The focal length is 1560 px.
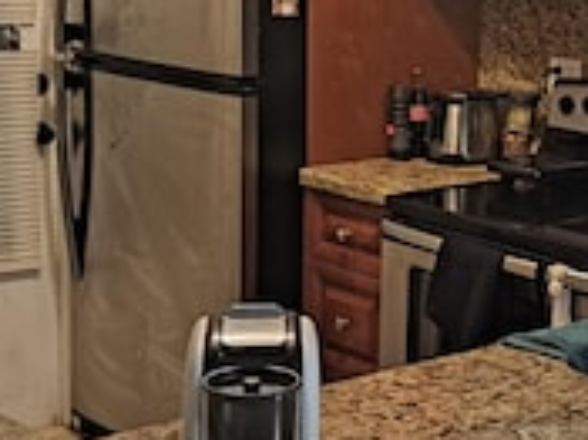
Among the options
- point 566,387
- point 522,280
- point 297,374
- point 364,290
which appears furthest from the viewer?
point 364,290

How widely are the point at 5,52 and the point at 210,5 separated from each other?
87 cm

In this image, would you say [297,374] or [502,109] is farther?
[502,109]

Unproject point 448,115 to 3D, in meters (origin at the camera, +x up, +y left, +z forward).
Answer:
(0.26, -0.39, 3.91)

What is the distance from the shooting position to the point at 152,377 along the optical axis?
427cm

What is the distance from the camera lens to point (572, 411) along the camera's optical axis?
146 cm

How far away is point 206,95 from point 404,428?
2.02m

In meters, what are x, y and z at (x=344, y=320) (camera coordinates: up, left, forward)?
(-0.24, -0.12, 3.83)

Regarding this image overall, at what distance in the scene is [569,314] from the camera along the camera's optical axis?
10.1 feet

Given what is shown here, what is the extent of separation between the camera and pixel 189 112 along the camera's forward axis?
3.93 metres

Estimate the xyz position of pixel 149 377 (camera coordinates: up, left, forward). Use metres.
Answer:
(-0.42, 0.37, 4.28)

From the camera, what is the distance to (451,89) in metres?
4.13

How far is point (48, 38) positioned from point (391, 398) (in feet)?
8.65

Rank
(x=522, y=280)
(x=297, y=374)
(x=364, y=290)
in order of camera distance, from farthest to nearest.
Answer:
(x=364, y=290) > (x=522, y=280) > (x=297, y=374)

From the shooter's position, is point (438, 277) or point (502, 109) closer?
point (438, 277)

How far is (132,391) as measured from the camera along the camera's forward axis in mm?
4365

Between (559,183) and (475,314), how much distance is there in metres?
0.57

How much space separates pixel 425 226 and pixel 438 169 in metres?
0.45

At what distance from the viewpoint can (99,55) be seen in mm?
4257

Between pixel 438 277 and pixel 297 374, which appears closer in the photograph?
pixel 297 374

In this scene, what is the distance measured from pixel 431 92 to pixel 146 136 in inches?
29.1

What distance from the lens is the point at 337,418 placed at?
201 centimetres

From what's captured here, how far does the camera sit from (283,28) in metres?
3.80
